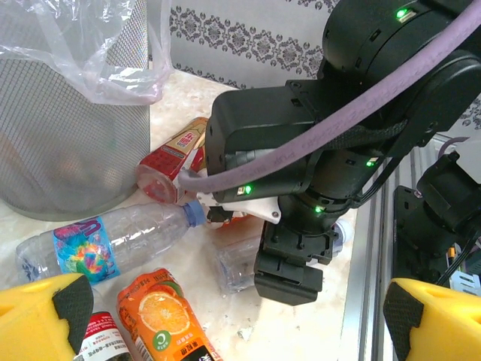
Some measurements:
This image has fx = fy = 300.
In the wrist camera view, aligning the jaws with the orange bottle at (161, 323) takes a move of 6.7 cm left and 15.4 cm down.
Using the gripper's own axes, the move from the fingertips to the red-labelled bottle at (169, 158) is 9.0 cm left, 7.0 cm down and 29.4 cm forward.
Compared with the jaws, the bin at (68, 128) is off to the left.
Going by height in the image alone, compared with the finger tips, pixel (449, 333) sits lower.
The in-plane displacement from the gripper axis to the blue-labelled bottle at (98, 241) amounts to 14.1 cm left and 11.1 cm down.
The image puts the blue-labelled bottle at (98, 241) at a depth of 29.6 cm.
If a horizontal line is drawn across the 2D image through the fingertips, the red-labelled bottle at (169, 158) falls above it.
